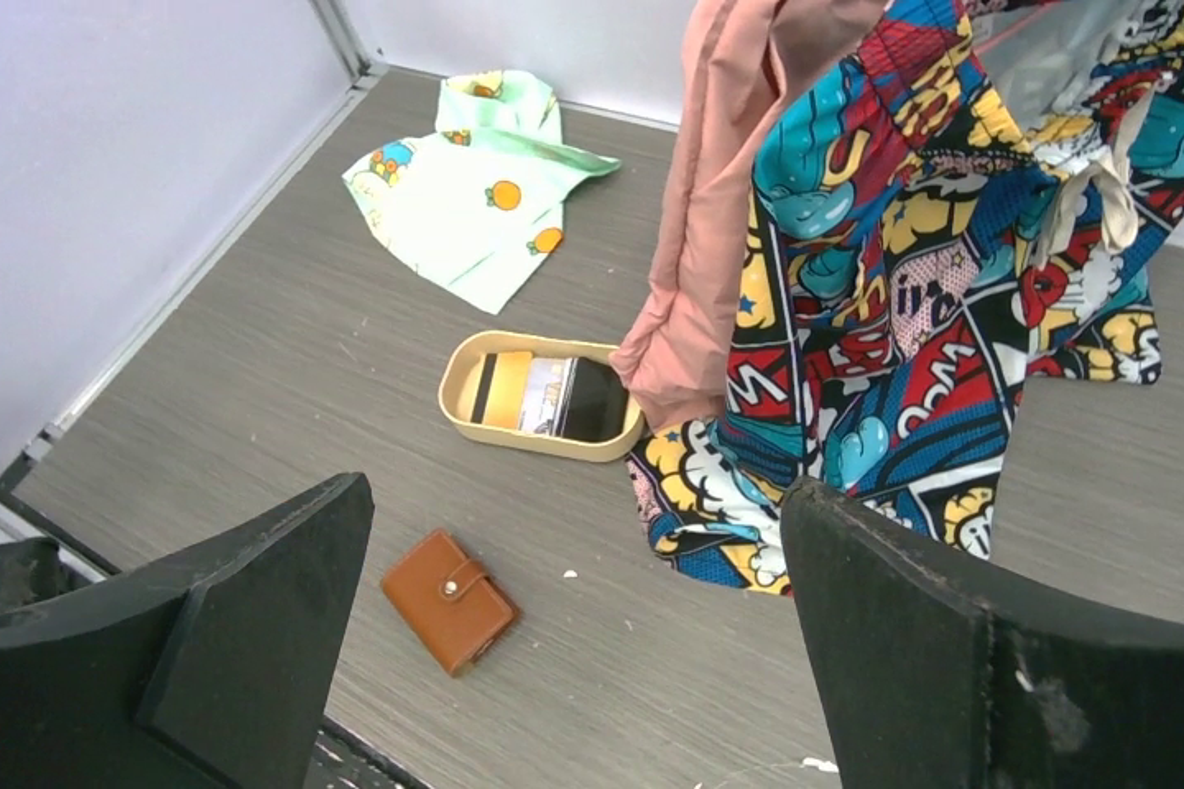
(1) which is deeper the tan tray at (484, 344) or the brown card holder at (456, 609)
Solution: the tan tray
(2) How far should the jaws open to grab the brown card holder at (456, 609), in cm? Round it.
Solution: 7 cm
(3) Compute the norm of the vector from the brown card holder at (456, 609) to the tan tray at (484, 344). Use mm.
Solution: 254 mm
